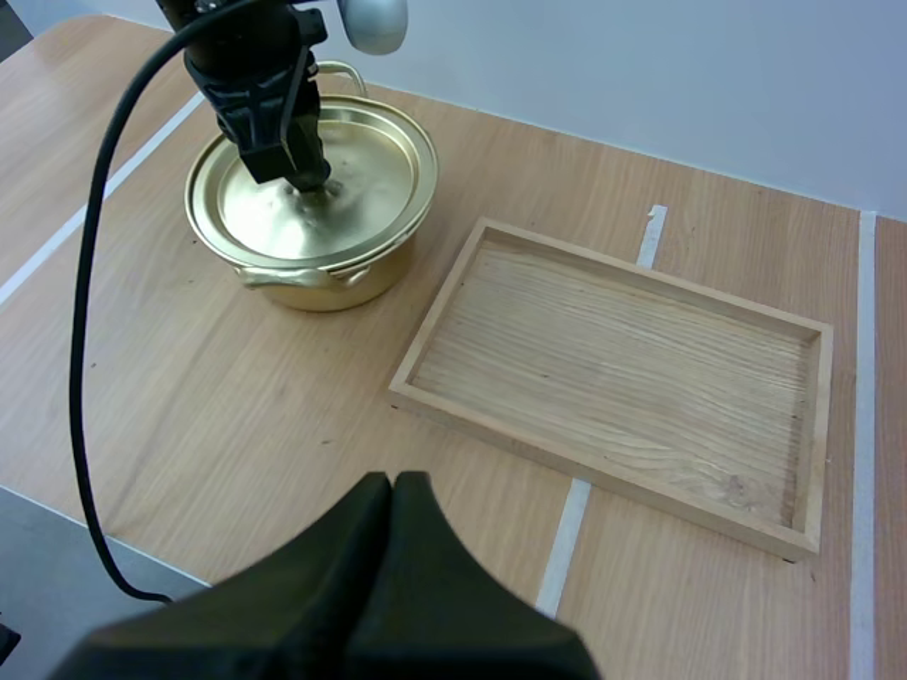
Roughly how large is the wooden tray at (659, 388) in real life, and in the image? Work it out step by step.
Actual size ≈ 26.0 cm
Edge pixels: (436, 300), (824, 448)
Size in the image = √((824 - 436)² + (448 - 300)²) = 415 px
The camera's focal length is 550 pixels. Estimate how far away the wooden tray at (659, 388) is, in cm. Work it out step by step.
Depth = focal length × actual size / size in the image = 550 × 26.0 / 415 = 34.5 cm
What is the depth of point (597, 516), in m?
0.332
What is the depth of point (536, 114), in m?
0.506
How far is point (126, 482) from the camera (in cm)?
34.3
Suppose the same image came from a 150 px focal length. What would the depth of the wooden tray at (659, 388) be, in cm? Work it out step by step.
Depth = focal length × actual size / size in the image = 150 × 26.0 / 415 = 9.4 cm
